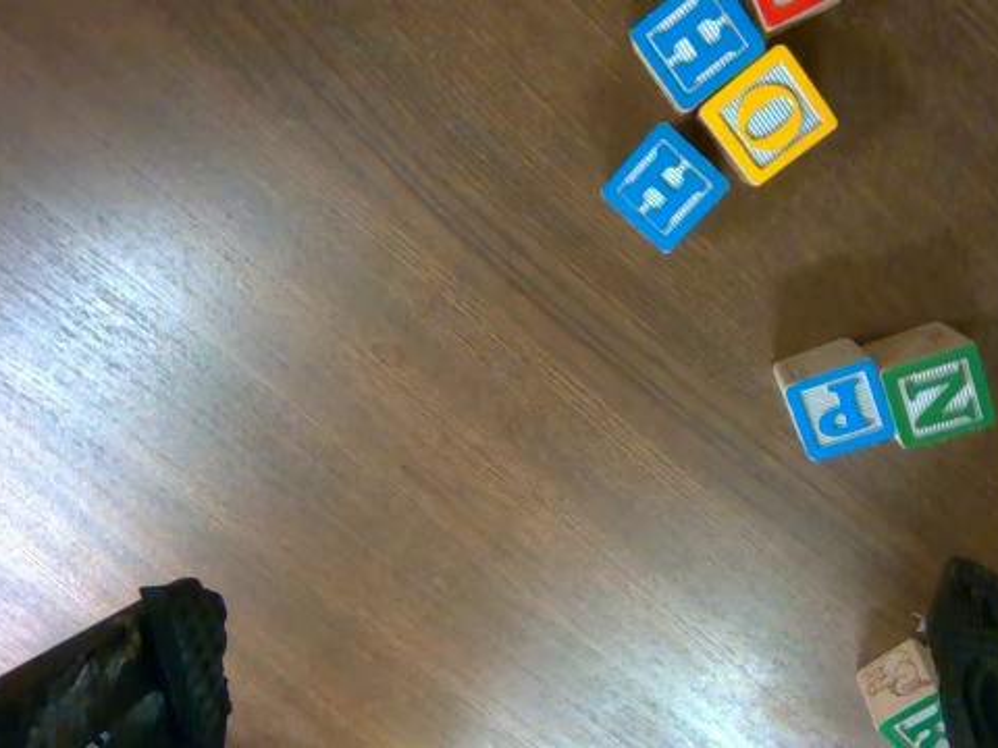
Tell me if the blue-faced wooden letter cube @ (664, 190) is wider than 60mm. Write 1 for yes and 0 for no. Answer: 0
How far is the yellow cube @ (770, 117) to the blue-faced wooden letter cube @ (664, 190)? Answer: 38mm.
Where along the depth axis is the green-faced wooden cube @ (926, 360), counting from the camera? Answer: 217mm.
